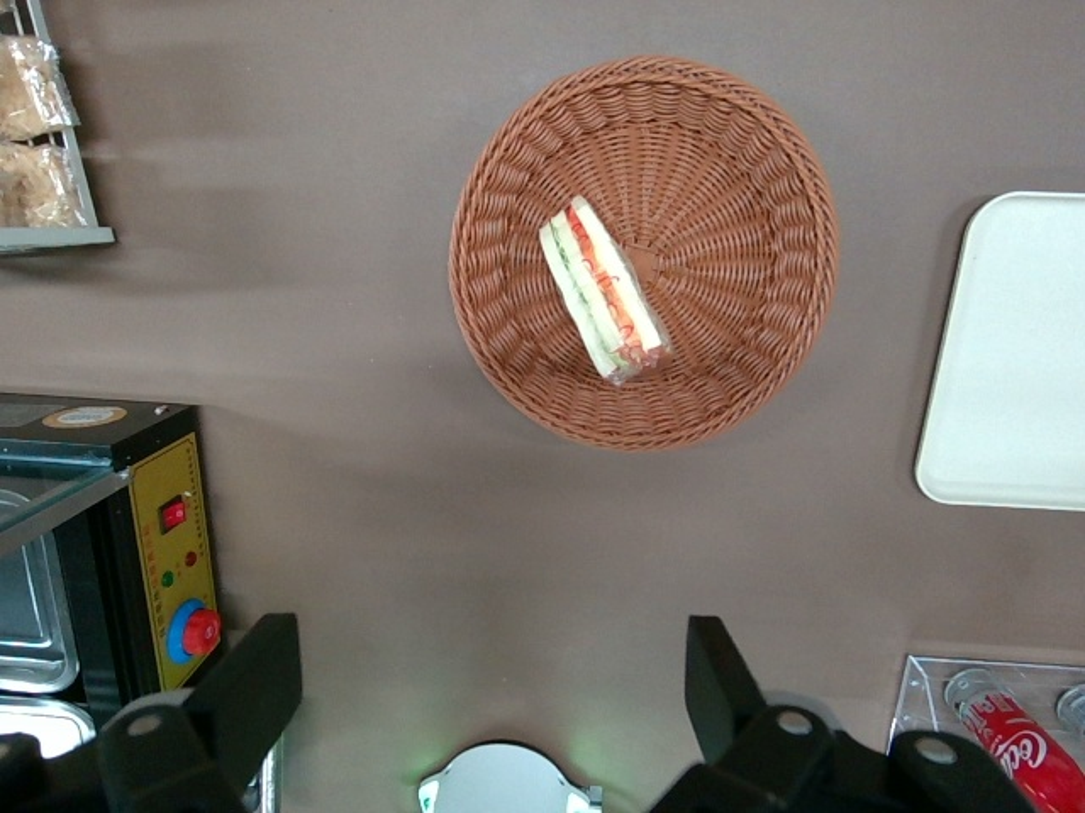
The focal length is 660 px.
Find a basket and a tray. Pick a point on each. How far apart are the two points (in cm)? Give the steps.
Basket: at (729, 187), depth ~ 51.8 cm
Tray: at (1019, 356), depth ~ 55.3 cm
Offset across the image ~ 28.7 cm
Depth offset = 55.3 - 51.8 = 3.5 cm
Total distance = sqrt(offset across the image**2 + depth offset**2) = sqrt(28.7**2 + 3.5**2) = 28.9 cm
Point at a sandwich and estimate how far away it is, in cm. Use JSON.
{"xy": [600, 292], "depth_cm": 46.9}
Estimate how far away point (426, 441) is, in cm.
61.6
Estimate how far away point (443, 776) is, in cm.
69.5
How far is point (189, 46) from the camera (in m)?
0.532
